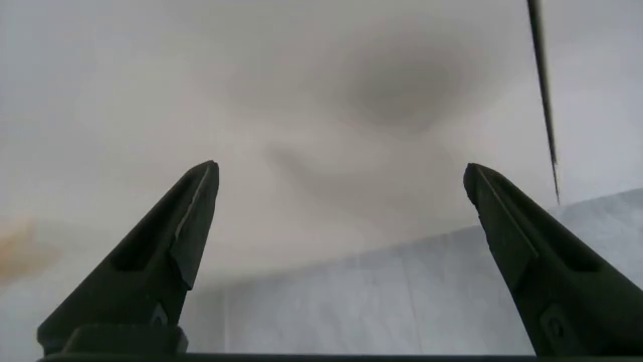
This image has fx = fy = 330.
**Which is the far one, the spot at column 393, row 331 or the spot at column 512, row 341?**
The spot at column 393, row 331

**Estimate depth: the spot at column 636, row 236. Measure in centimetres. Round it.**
Approximately 45 cm

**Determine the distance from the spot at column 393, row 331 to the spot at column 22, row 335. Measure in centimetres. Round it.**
Approximately 69 cm

